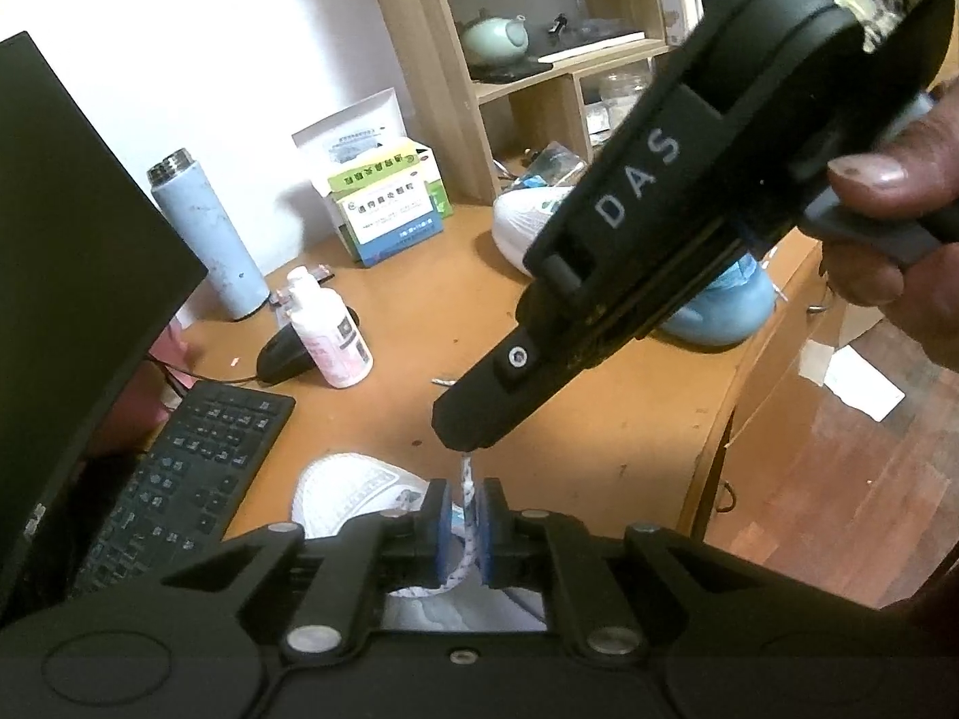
<question>Could you estimate how far the keyboard at <175, 505> is from the camera?
Options: 14 inches | 27 inches</question>
<answer>14 inches</answer>
<question>Give me the direct distance from the white bottle at <319, 315> to the monitor at <51, 272>.
Options: 9 inches | 18 inches</question>
<answer>9 inches</answer>
<question>Would a 1 inch slot accommodate the white bottle at <319, 315> widthwise?
Options: Yes | No</question>
<answer>No</answer>
